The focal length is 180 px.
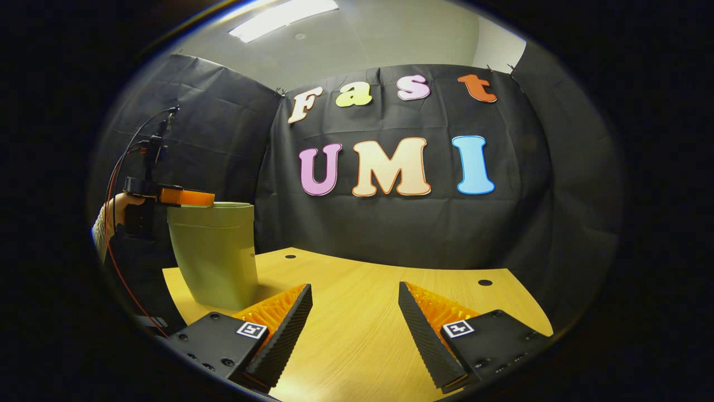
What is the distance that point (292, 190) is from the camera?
1.029 m

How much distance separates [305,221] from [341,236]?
245 mm

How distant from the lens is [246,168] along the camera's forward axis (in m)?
1.034

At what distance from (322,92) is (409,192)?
93.4 centimetres

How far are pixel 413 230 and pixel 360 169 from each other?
385 millimetres

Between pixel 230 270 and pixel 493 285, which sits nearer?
pixel 230 270

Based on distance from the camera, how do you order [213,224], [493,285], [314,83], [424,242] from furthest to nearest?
[314,83]
[424,242]
[493,285]
[213,224]

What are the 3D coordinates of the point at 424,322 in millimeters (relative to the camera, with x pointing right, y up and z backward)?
(43, -68, -83)

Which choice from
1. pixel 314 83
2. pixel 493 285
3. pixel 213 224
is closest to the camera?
pixel 213 224

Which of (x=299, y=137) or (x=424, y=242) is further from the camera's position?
(x=299, y=137)

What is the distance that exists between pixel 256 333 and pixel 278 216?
3.741 ft

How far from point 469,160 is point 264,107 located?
133.3 cm

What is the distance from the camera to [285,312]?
0.094 m

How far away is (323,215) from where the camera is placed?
92.4 cm

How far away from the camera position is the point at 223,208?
28.8 cm

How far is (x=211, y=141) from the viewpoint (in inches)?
28.80

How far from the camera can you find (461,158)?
60.5cm

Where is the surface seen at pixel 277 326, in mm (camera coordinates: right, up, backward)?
(-39, -67, -77)

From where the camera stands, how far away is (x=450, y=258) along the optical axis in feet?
2.111

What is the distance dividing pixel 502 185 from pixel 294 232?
1.079 m

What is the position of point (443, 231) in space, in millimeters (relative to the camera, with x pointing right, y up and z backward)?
(369, -60, -655)

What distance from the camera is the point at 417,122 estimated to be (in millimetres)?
680

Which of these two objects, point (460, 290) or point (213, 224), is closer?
point (213, 224)
